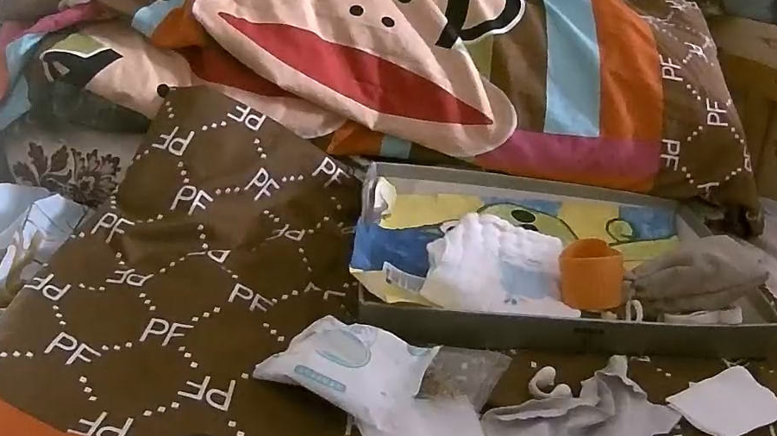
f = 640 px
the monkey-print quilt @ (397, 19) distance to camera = 68 cm
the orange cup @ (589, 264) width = 5 cm
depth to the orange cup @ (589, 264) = 51 cm
